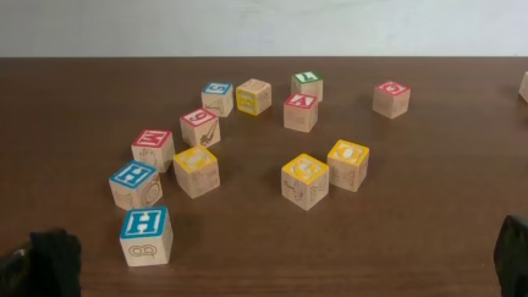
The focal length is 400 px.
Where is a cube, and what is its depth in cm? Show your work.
Pixel: (146, 234)
Edges: (144, 209), (148, 264)
Size in the image = √((148 − 144)² + (264 − 209)²) = 55 px
True size ≈ 3.9 cm
Distance = focal length × true size ÷ size in the image = 400 × 3.9 ÷ 55 = 28.4 cm
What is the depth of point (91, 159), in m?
0.407
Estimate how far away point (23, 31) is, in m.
0.633
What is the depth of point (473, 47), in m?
0.611
